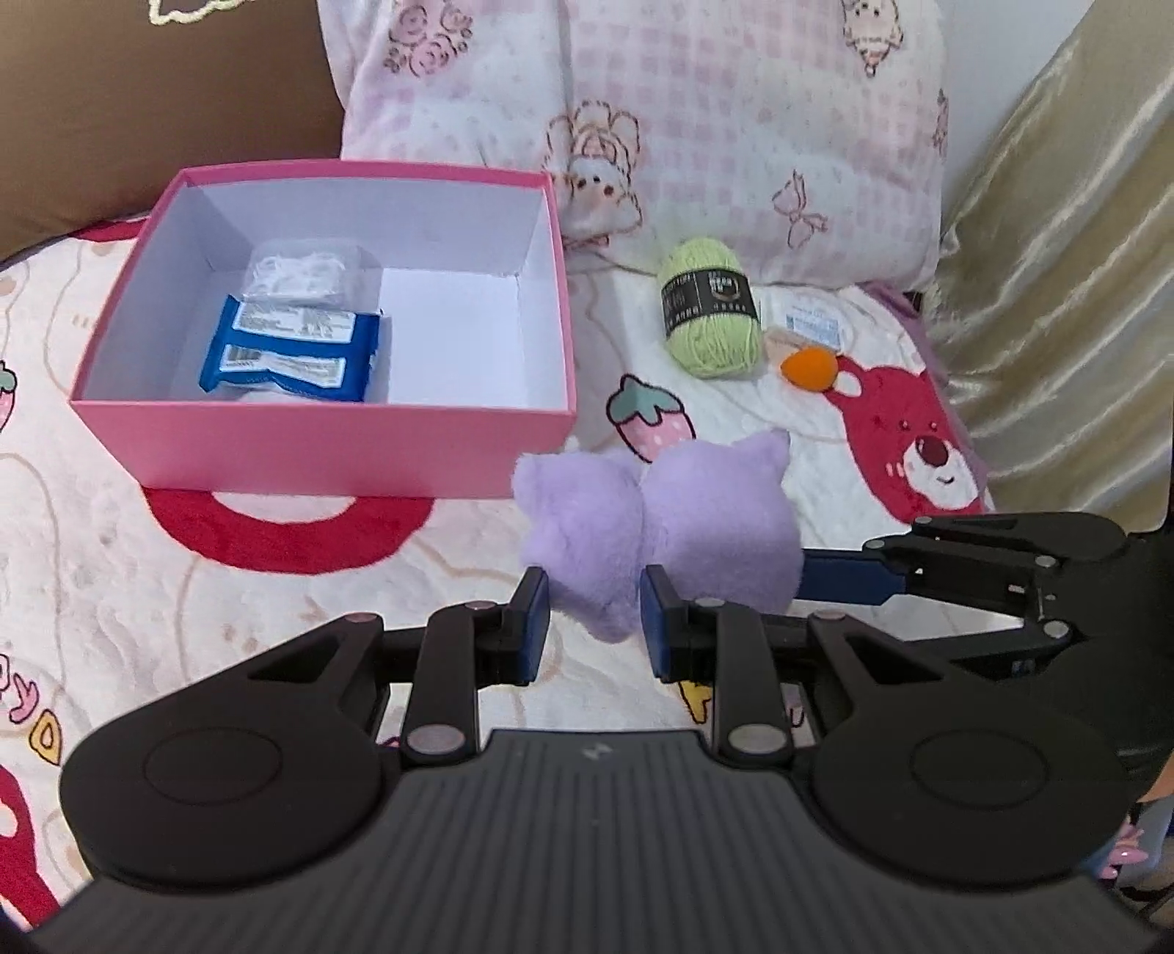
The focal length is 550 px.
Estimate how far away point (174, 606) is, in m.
0.250
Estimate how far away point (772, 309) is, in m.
0.489
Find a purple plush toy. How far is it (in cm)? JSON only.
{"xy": [706, 511], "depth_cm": 16.4}
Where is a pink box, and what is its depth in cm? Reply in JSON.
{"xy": [470, 389], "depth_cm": 38.5}
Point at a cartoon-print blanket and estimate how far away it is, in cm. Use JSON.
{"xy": [132, 594], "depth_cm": 24.2}
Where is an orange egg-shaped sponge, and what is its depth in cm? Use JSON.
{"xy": [813, 369], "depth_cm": 45.7}
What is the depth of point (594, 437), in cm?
39.5
